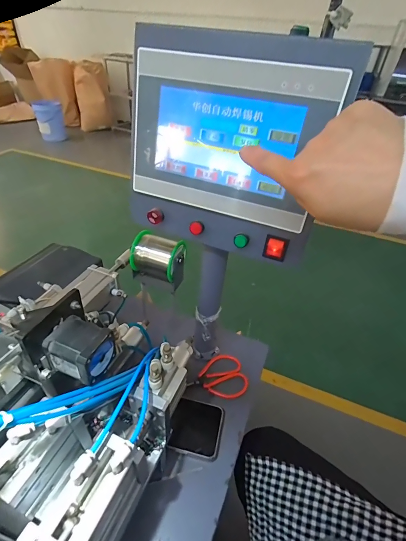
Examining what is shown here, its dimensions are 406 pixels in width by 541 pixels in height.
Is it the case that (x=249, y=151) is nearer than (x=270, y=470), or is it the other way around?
(x=249, y=151)

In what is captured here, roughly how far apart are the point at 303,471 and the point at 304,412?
33.02 inches

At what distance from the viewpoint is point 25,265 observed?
1.798ft

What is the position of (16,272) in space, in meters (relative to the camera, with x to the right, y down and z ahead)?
(-0.336, 0.003, 0.531)

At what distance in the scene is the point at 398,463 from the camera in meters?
1.085

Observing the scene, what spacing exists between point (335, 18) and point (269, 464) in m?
0.583

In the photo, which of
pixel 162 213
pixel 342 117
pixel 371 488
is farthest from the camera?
pixel 371 488

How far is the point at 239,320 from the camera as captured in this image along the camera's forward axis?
148.2cm

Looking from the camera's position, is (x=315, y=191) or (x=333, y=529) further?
(x=333, y=529)

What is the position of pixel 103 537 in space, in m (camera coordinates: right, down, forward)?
(-0.084, 0.227, 0.250)

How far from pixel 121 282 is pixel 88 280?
0.132 metres

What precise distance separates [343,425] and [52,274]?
1.210m

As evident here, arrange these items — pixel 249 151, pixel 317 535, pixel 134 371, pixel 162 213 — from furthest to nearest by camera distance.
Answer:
pixel 317 535, pixel 162 213, pixel 134 371, pixel 249 151

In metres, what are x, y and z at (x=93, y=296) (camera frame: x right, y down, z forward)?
(-0.159, 0.038, 0.429)

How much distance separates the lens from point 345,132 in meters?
0.196

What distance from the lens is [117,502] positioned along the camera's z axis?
26.1 cm

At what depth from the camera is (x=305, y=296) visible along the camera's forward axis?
1273 millimetres

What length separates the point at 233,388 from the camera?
49.7cm

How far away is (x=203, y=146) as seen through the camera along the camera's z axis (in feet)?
1.046

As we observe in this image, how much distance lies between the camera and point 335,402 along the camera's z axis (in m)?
1.213

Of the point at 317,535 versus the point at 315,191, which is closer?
the point at 315,191

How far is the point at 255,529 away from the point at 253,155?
0.571 meters

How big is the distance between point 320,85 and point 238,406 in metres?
0.440
